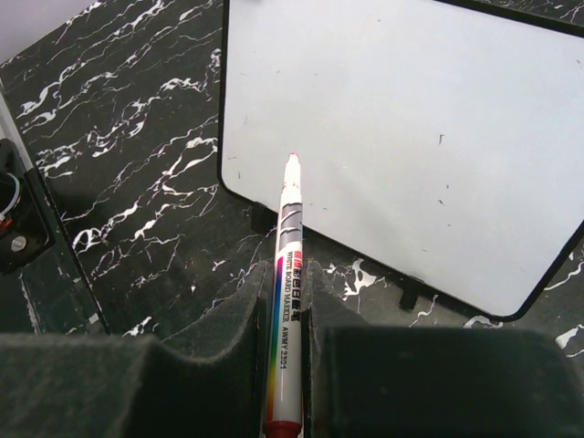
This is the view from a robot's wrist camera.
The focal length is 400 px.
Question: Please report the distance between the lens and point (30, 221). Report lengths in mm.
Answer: Its depth is about 493 millimeters.

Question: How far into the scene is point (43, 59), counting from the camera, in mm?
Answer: About 613 millimeters from the camera.

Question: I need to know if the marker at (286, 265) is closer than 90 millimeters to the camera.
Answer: no

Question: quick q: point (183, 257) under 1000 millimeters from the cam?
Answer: yes

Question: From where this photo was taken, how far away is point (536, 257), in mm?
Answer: About 266 millimeters.

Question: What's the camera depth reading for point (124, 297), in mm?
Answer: Looks like 426 millimeters.

